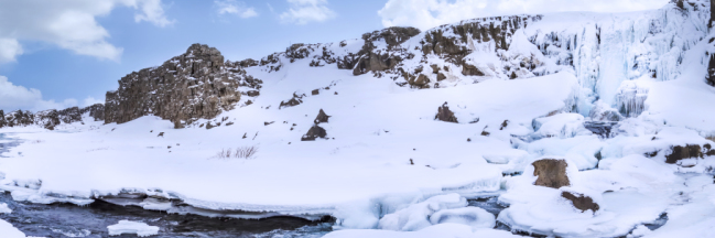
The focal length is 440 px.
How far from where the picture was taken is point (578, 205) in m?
10.1

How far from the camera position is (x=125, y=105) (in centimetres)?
5115

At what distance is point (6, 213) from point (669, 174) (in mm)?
19255

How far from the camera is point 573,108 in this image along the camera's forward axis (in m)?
24.9

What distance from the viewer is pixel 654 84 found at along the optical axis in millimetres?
21275

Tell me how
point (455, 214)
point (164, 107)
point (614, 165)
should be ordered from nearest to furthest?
1. point (455, 214)
2. point (614, 165)
3. point (164, 107)

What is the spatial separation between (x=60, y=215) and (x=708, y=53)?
27.2 metres

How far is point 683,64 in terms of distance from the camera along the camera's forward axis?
892 inches

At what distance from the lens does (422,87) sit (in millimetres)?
34225

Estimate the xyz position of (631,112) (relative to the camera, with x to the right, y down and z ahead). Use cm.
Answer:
(1280, -31, 2145)

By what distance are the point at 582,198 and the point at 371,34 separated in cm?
4257

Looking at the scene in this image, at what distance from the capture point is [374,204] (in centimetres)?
1182

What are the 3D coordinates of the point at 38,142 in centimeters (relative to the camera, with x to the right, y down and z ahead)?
(-2519, 187, 3315)

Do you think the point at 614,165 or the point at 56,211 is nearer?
the point at 56,211

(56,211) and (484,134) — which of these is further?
(484,134)

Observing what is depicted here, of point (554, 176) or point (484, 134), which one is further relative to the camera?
point (484, 134)

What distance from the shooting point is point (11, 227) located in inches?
294

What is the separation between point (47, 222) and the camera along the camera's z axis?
1066 centimetres

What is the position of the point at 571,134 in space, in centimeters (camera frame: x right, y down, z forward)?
(905, 66, 1935)

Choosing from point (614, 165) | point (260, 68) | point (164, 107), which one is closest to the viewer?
point (614, 165)

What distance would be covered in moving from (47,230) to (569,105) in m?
24.0

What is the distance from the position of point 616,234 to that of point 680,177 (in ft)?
24.8

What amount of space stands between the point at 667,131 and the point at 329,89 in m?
25.2
